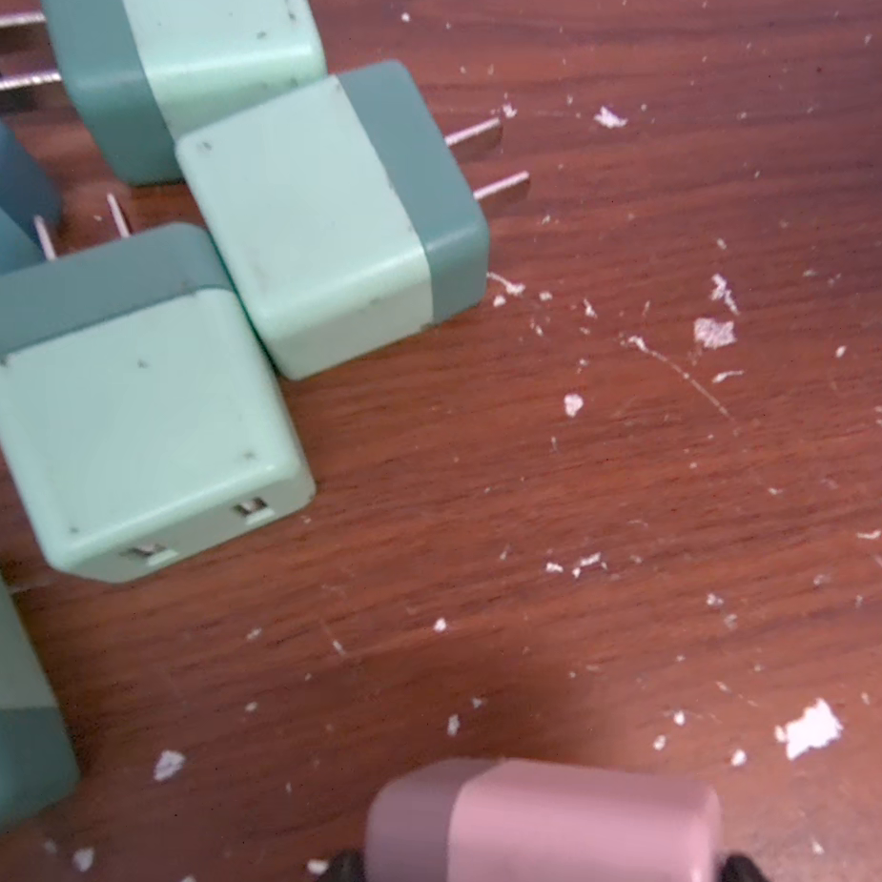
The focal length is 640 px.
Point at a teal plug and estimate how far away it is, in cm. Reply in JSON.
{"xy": [339, 203], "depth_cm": 11.4}
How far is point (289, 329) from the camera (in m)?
0.11
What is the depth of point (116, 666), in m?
0.12
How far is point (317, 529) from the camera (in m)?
0.13
